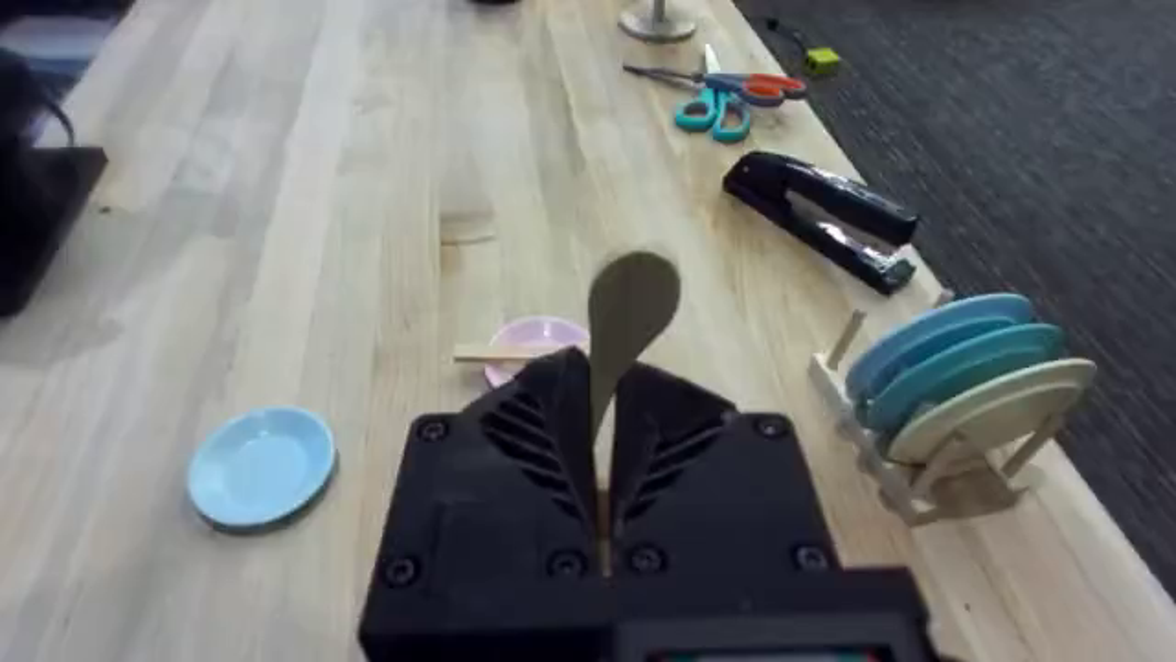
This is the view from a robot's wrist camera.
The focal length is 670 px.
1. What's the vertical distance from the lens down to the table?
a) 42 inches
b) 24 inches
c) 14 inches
c)
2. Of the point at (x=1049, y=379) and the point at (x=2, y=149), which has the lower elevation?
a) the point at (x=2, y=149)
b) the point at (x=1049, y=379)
a)
